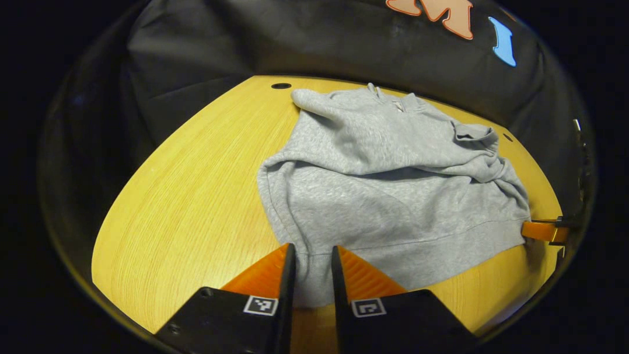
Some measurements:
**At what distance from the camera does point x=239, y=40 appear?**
Seen from the camera, point x=239, y=40 lies at a depth of 15.9 in.

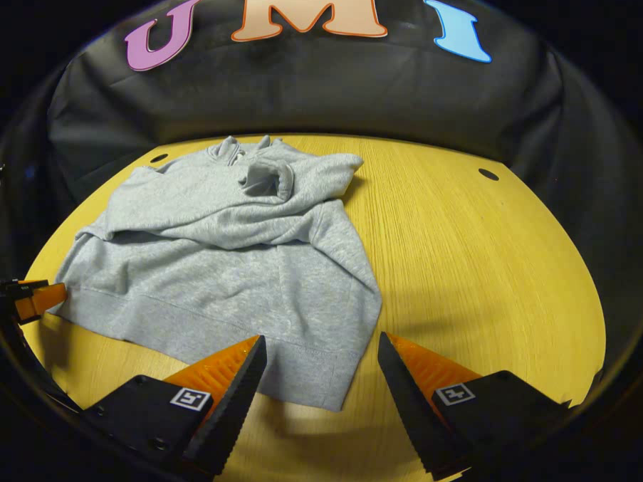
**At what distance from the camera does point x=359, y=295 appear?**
Seen from the camera, point x=359, y=295 lies at a depth of 7.6 in.

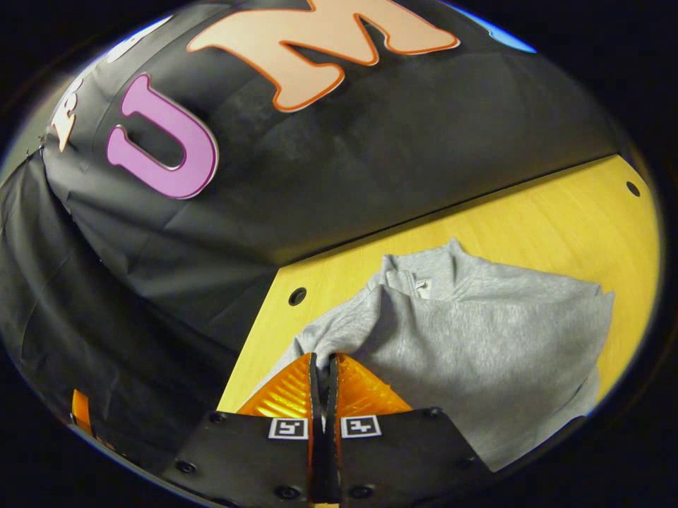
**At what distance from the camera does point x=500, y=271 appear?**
Seen from the camera, point x=500, y=271 lies at a depth of 9.6 in.

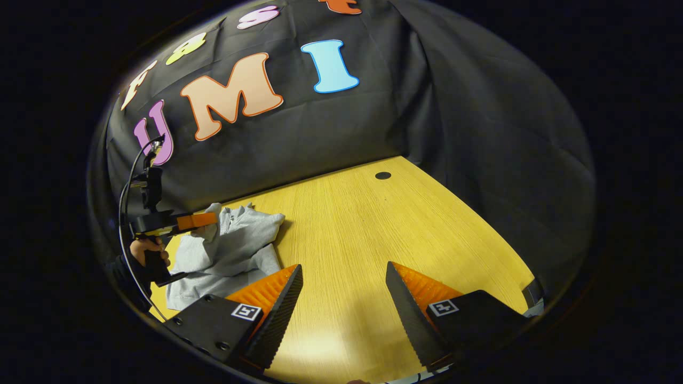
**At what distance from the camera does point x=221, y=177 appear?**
Seen from the camera, point x=221, y=177 lies at a depth of 23.5 in.

